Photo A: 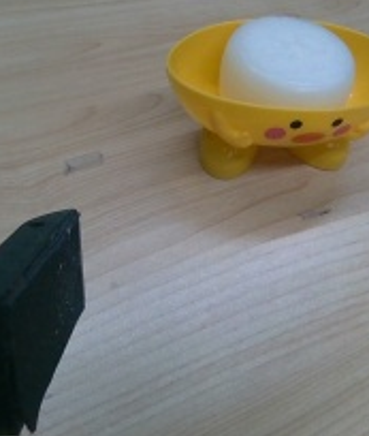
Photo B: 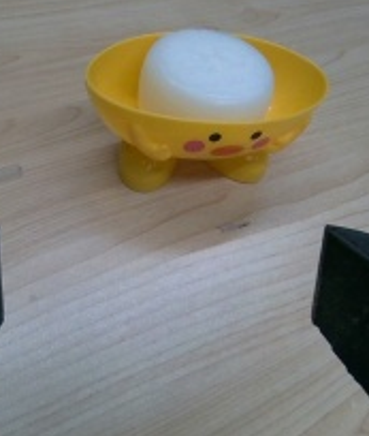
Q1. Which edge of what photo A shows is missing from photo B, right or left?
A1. Left.

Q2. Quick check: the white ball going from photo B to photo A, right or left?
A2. Right.

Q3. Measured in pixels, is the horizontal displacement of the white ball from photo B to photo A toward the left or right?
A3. Right.

